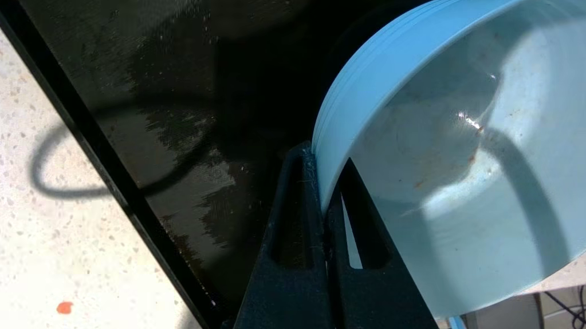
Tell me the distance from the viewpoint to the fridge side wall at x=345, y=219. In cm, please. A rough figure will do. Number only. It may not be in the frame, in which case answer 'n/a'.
n/a

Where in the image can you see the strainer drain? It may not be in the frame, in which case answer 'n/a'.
n/a

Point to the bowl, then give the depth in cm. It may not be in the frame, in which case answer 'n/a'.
x=491, y=151, 17 cm

